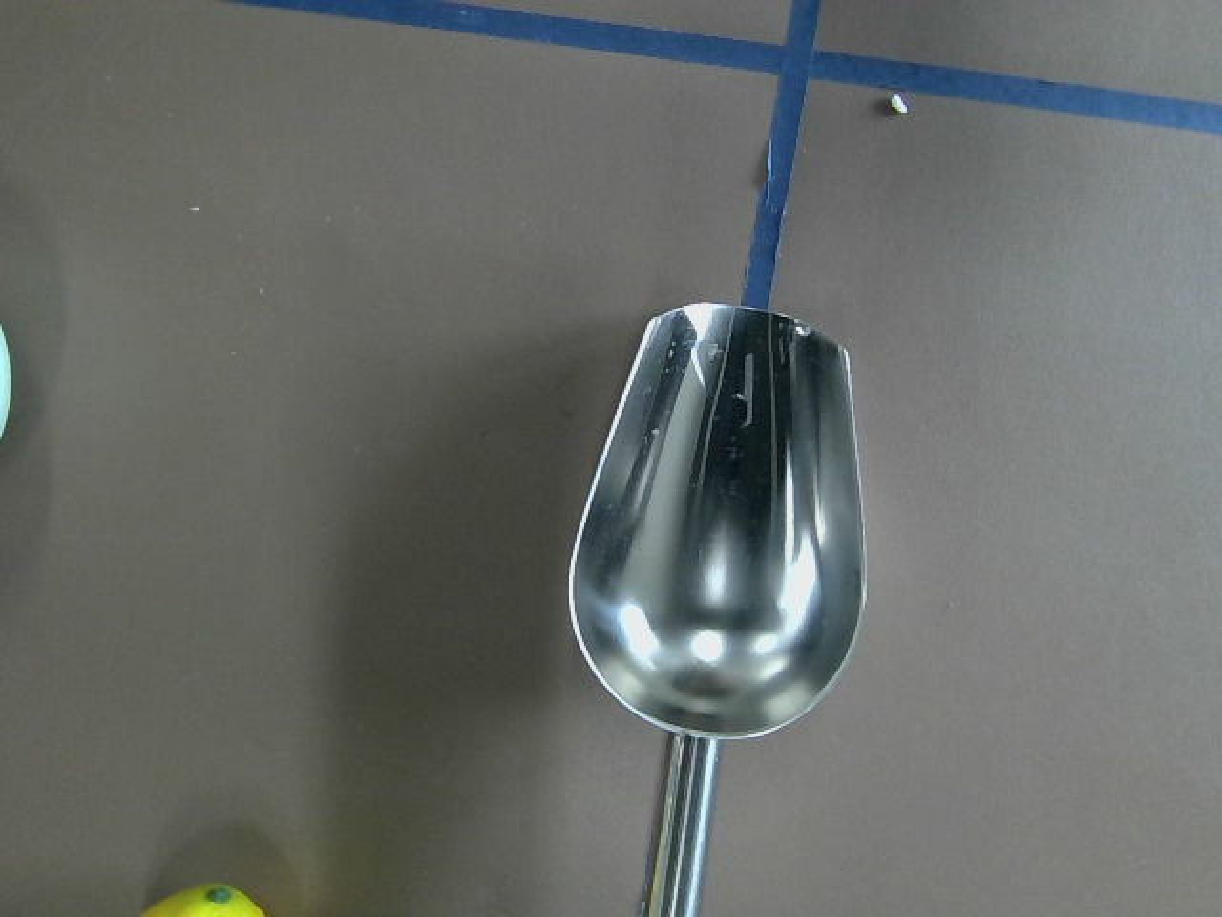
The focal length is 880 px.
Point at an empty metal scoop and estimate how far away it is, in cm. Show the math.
Pixel: (722, 554)
Endpoints: (573, 610), (860, 610)
Size in the image = 860 - 573 = 287 px
Physical size ≈ 9.8 cm
Distance from the camera = focal length * physical size / size in the image = 880 * 9.8 / 287 = 30.0 cm
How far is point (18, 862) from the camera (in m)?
0.354
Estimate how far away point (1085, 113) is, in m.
0.313
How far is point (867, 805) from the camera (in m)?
0.332
